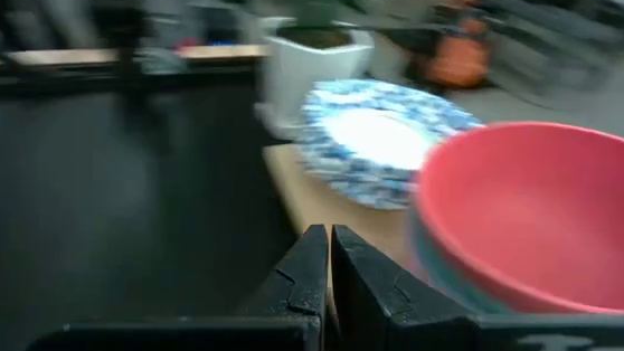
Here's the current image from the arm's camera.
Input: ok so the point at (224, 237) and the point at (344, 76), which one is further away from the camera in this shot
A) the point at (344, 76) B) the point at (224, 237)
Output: A
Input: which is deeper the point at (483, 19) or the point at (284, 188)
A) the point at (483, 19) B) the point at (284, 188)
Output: A
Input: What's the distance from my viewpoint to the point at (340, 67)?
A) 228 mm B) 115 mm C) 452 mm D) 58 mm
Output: C
